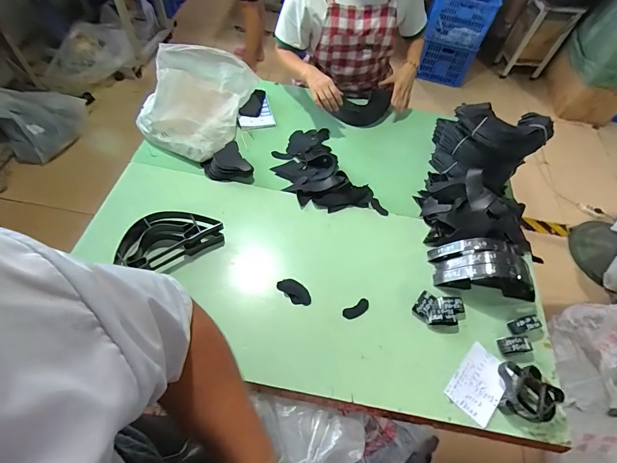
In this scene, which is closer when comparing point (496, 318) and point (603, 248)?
point (496, 318)

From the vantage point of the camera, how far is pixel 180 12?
2.062 meters

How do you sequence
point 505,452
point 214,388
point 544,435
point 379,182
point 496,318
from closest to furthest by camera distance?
point 214,388 < point 544,435 < point 496,318 < point 379,182 < point 505,452

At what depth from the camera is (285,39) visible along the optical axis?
1100 mm

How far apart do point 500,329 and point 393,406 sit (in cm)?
33.2

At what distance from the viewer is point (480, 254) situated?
0.842m

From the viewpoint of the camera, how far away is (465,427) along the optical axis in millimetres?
708

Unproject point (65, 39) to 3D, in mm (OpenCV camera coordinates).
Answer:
(-1205, -953, 1682)

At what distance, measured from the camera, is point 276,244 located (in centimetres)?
89.5

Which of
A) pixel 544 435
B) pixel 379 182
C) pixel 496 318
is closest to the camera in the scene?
pixel 544 435

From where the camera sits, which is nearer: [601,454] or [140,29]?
[601,454]

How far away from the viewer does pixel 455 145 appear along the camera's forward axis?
1.017 m

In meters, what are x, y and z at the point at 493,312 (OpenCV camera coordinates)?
(0.466, 0.205, 0.853)

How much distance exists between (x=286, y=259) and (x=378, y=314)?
264mm

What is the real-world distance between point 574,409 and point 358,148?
1.339 m

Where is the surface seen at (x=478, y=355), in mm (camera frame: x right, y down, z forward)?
(395, 289, 788)

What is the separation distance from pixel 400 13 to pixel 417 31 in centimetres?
15.1

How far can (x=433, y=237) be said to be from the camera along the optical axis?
0.943 metres

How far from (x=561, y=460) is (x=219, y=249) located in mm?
1392

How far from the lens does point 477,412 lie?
724 mm

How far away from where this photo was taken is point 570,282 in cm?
180.2

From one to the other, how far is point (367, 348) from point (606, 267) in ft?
5.649

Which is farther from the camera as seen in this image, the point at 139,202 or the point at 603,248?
the point at 603,248
